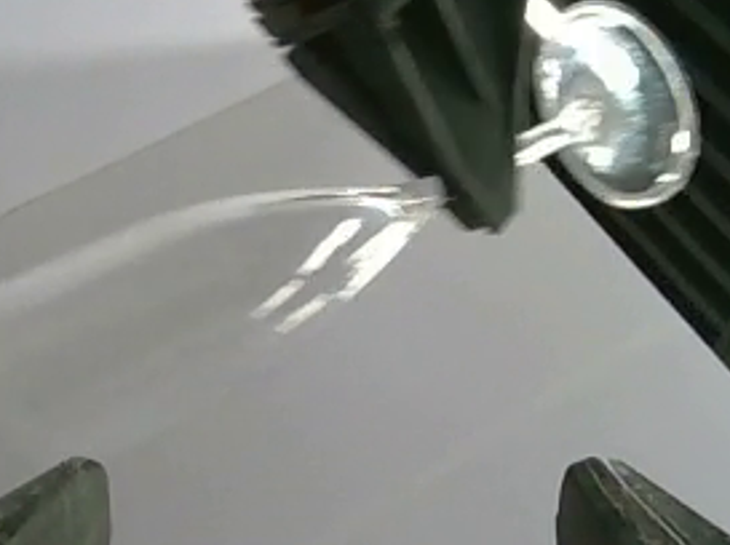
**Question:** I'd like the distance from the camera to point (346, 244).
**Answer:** 29.5 centimetres.

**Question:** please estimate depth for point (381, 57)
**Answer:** 28.3 centimetres.

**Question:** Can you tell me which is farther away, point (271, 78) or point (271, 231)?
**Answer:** Point (271, 78).

